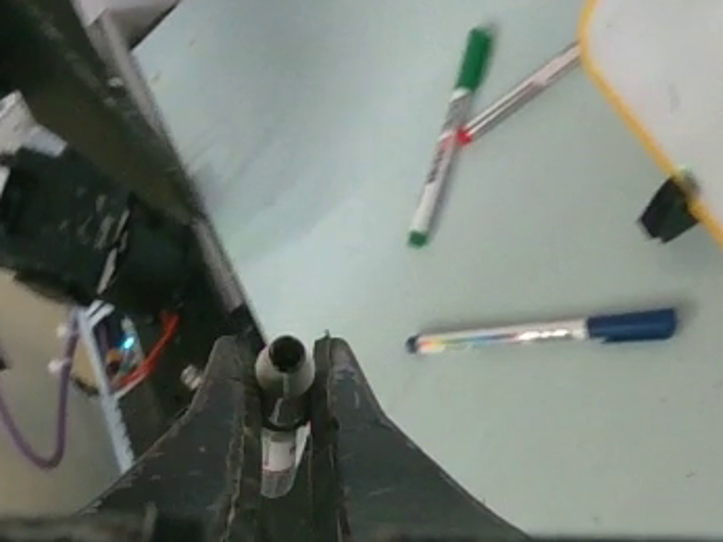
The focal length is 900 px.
Prompt: Please compare the spot at pixel 34,378 and the spot at pixel 455,382 and say which is nearer to the camera.
Response: the spot at pixel 455,382

Prompt: Please compare the spot at pixel 351,240 and the spot at pixel 713,134 and say which is nearer to the camera.
Response: the spot at pixel 713,134

Prompt: Please compare the spot at pixel 584,503 and the spot at pixel 409,328 and say which is nearer to the camera.
Response: the spot at pixel 584,503

Prompt: I'd like the distance from the camera to the spot at pixel 611,305.
Response: 0.455 meters

